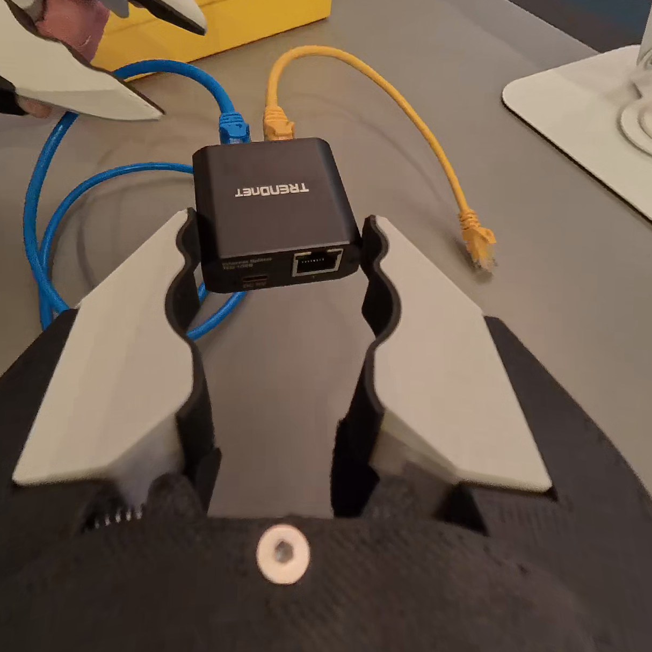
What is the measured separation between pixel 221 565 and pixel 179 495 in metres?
0.012

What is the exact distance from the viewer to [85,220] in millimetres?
296

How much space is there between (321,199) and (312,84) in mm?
301

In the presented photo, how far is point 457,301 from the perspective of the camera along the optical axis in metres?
0.099

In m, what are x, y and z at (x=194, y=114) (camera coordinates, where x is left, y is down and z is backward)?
(0.122, -0.193, -0.356)

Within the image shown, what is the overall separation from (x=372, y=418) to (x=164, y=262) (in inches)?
2.41

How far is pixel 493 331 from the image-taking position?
93 mm

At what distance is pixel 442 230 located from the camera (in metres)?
0.289

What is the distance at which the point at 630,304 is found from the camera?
262mm

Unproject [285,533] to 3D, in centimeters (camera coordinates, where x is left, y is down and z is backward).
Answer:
(0.6, 2.4, -5.7)

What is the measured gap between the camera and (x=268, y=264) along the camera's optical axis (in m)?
0.134

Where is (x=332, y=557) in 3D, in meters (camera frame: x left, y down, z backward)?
(0.000, 0.026, -0.055)

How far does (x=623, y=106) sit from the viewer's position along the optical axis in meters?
0.344

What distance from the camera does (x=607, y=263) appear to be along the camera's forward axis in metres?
0.276

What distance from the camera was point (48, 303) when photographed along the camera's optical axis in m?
0.252
